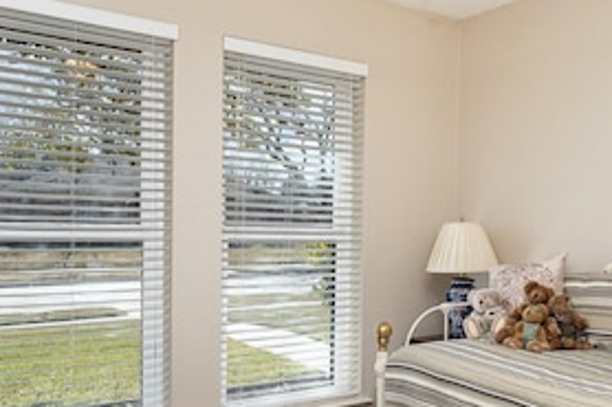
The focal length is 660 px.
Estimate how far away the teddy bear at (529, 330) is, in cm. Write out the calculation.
Edge pixels: (498, 336), (560, 336)
Actual size ≈ 26.9 cm
Apparent size = 560 − 498 = 62 px
Depth = focal length × actual size / apparent size = 660 × 26.9 / 62 = 286.4 cm
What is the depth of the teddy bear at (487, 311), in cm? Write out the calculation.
Edge pixels: (487, 288), (487, 339)
Actual size ≈ 25.1 cm
Apparent size = 339 − 288 = 51 px
Depth = focal length × actual size / apparent size = 660 × 25.1 / 51 = 324.8 cm
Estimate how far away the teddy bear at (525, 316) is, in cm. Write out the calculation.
Edge pixels: (529, 281), (529, 350)
Actual size ≈ 31.0 cm
Apparent size = 350 − 281 = 69 px
Depth = focal length × actual size / apparent size = 660 × 31.0 / 69 = 296.5 cm
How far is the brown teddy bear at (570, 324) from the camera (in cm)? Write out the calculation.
Edge pixels: (563, 292), (573, 350)
Actual size ≈ 25.8 cm
Apparent size = √((573 − 563)² + (350 − 292)²) = 59 px
Depth = focal length × actual size / apparent size = 660 × 25.8 / 59 = 288.6 cm
